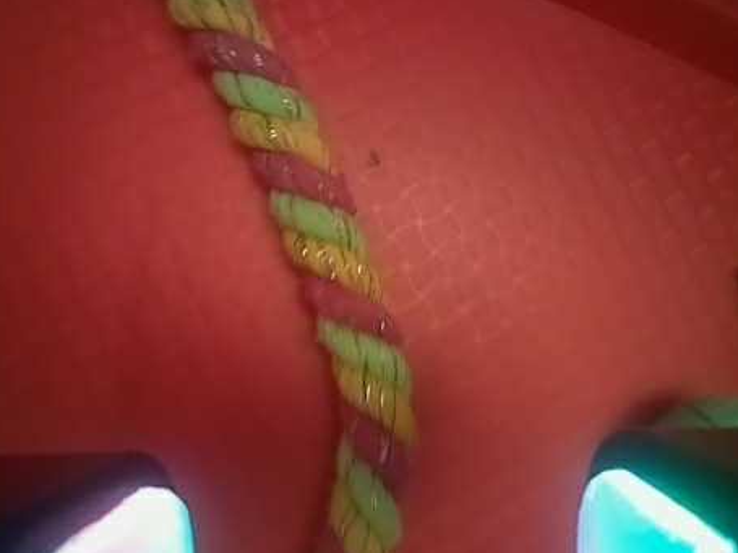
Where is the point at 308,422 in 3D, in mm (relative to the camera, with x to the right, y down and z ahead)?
(-14, 35, 128)

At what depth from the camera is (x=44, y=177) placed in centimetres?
12.5

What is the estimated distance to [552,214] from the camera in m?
0.140

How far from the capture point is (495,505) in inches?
5.33

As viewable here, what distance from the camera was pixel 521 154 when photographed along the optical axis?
0.140m

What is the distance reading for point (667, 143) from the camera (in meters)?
0.146

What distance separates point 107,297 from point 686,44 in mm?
167

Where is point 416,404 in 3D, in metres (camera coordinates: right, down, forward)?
(0.012, 0.032, 0.133)

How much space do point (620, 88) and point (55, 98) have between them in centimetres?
14.6

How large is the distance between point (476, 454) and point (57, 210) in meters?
0.119

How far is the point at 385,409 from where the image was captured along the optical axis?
0.384ft

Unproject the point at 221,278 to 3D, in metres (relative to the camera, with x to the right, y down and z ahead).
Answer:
(-0.035, 0.000, 0.128)

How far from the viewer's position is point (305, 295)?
12.9 cm

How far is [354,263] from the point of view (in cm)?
11.8

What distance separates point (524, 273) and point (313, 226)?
0.190 feet

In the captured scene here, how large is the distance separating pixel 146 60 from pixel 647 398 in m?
0.156

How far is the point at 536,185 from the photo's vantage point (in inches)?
5.52
